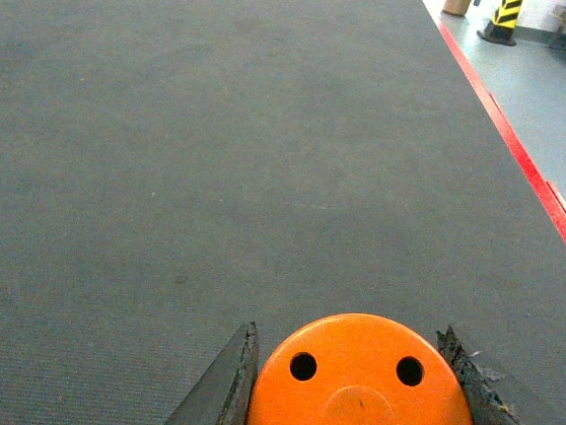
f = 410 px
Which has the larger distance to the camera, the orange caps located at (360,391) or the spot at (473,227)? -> The spot at (473,227)
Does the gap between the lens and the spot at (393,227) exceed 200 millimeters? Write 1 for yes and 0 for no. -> 1
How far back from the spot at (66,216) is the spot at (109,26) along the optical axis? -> 346 millimeters
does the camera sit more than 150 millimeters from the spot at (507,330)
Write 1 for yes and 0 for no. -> 1
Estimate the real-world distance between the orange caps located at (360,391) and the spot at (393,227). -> 342 millimeters
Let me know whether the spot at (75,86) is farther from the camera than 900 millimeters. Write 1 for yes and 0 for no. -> 0
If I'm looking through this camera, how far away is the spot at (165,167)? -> 438 millimeters
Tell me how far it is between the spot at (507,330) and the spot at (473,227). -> 127 millimeters
